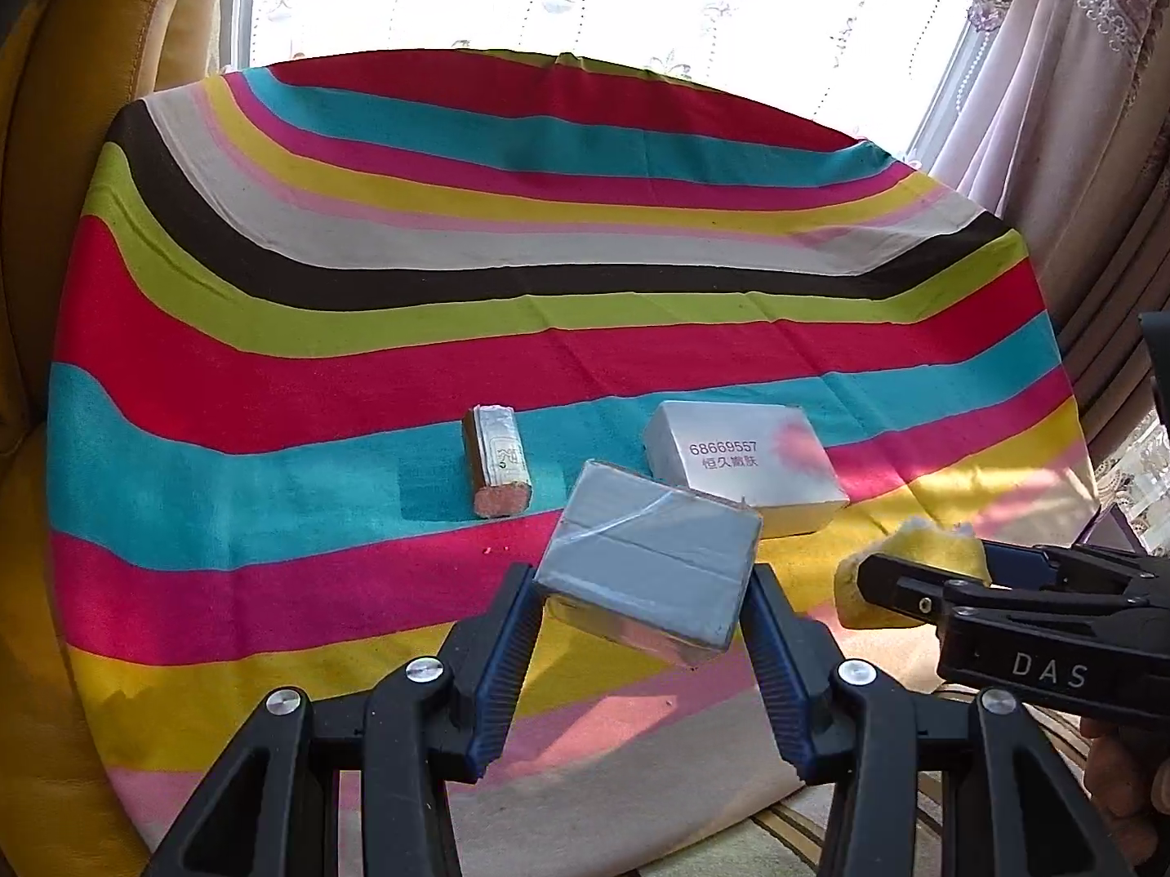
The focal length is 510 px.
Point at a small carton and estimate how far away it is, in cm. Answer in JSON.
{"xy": [762, 457], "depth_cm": 23.7}
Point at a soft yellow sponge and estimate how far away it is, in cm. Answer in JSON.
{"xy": [948, 549], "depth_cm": 16.2}
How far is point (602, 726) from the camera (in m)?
0.17
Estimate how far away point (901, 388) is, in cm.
39.0
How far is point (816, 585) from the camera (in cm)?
23.8
